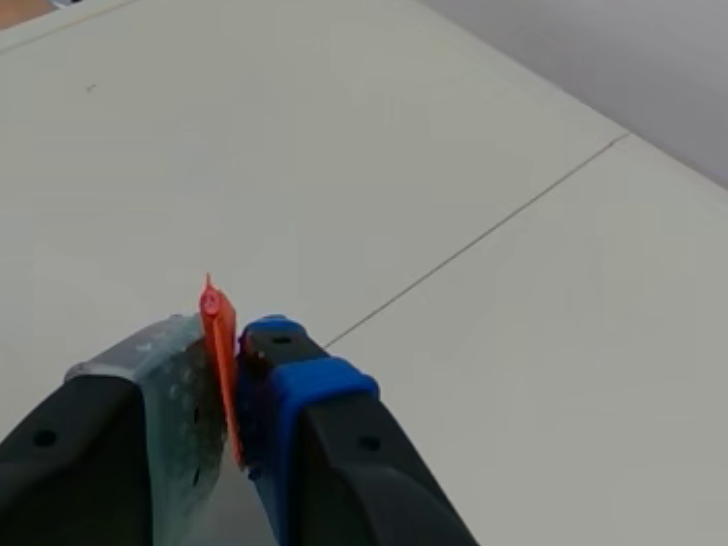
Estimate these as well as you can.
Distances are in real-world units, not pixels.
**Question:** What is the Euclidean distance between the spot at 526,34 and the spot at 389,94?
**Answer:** From the spot at 526,34 to the spot at 389,94 it is 9.0 inches.

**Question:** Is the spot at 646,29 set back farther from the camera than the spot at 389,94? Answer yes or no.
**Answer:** yes

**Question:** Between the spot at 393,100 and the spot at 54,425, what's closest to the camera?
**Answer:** Of the two, the spot at 393,100 and the spot at 54,425, the one nearest the camera is the spot at 54,425.

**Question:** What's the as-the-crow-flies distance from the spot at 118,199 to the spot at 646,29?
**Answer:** The actual distance between the spot at 118,199 and the spot at 646,29 is close to 14.6 inches.

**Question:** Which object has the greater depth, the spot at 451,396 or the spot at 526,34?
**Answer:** Comparing the spot at 451,396 with the spot at 526,34, the object at greater depth is the spot at 526,34.

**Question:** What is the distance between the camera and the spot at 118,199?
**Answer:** As far as I can tell, the spot at 118,199 is 14.3 inches from the camera.

